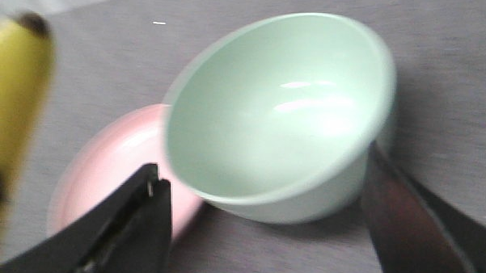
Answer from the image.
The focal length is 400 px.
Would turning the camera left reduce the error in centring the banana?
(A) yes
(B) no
(A)

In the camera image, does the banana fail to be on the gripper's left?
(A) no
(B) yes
(A)

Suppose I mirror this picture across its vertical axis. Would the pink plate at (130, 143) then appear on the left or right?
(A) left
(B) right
(B)

